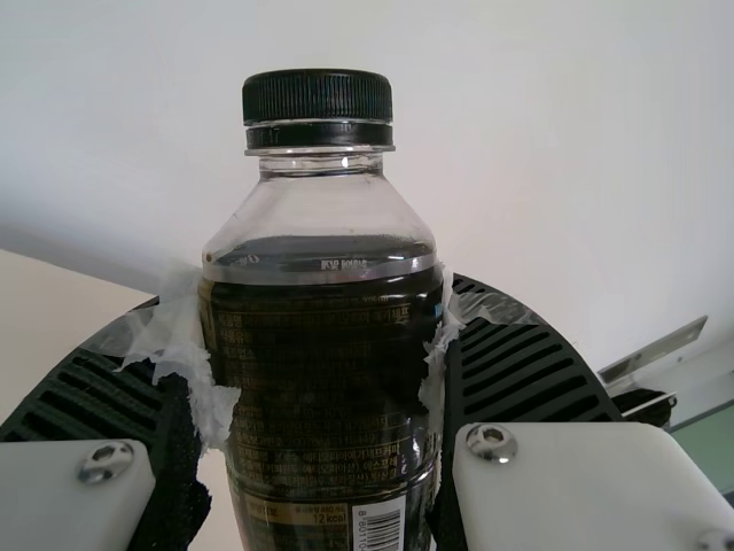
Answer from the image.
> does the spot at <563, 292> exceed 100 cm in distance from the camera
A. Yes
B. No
B
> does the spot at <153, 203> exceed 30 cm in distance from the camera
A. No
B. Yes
B
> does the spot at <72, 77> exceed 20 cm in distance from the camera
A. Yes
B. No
A
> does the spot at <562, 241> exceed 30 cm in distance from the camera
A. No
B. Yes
B
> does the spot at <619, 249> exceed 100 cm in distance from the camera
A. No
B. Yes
A
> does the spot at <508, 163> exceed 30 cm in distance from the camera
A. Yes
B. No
A
